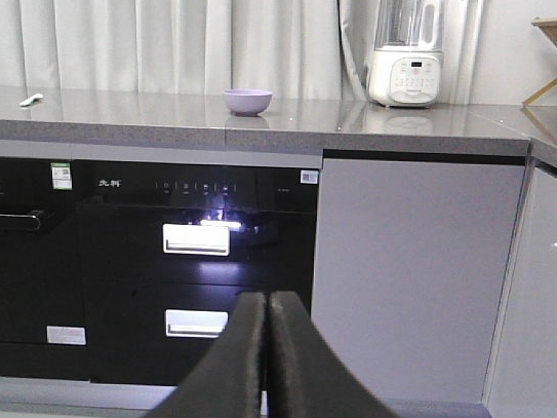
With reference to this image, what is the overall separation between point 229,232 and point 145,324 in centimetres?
34.8

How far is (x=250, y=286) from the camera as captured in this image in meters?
1.299

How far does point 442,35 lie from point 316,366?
161.2 centimetres

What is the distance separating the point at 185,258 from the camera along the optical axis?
1.277 meters

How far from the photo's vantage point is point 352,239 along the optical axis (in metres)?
1.243

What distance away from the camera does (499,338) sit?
1.306 meters

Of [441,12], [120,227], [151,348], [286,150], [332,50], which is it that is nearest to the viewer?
[286,150]

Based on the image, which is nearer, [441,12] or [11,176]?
[11,176]

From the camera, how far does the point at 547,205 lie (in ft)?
3.581

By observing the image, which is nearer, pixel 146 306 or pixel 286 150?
pixel 286 150

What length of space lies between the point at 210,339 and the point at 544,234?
2.744 ft

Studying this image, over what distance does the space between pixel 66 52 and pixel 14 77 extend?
0.214m

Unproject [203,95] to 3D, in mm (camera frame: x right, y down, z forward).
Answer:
(-258, -392, 1744)

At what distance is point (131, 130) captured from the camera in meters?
1.157

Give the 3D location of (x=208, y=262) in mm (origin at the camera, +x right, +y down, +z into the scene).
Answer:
(-176, 135, 1280)

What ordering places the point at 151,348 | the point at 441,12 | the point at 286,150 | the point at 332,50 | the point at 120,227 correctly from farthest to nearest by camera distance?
the point at 332,50 > the point at 441,12 > the point at 151,348 > the point at 120,227 > the point at 286,150

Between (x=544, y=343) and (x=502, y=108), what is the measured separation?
0.823 meters

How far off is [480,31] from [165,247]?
4.001 ft

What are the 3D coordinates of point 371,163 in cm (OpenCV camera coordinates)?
(21.5, -10.4, 117.7)

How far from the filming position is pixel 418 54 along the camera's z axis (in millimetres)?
1506

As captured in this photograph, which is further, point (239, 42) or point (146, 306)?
point (239, 42)

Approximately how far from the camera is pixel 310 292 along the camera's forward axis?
1.301 m

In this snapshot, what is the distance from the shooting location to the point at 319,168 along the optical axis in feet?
3.907
